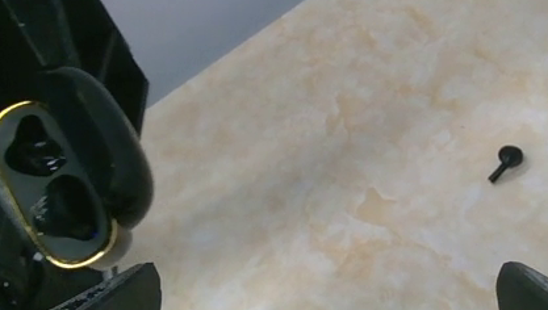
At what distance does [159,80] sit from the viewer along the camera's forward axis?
0.774 meters

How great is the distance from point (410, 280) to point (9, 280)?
0.977 ft

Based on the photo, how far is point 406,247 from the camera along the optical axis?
406mm

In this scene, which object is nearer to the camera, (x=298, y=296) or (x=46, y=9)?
(x=46, y=9)

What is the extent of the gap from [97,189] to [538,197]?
12.45 inches

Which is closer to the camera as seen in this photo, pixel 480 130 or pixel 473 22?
pixel 480 130

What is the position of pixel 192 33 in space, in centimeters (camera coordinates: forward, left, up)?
(74.7, 9.9, 15.2)

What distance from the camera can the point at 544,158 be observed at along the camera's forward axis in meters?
0.391

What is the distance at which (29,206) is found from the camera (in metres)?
0.168

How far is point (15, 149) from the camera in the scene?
17.4 cm

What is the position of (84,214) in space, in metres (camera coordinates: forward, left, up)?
(0.163, 0.051, -0.017)

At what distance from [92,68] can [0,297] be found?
310 millimetres

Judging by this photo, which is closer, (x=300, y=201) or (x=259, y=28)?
(x=300, y=201)

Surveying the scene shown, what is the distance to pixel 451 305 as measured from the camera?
0.362 meters

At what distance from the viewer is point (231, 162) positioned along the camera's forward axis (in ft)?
1.872

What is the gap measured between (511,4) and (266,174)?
27.2 centimetres

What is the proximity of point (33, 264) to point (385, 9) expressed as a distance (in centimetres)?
41.1

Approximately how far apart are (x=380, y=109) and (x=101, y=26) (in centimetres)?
32.4

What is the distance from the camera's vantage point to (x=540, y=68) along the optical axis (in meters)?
0.441

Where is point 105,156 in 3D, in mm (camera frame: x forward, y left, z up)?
(157, 44, -1)

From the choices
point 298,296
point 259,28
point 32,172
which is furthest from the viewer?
point 259,28

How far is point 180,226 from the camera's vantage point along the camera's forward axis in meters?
0.553

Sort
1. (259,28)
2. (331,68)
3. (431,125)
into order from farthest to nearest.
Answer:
1. (259,28)
2. (331,68)
3. (431,125)
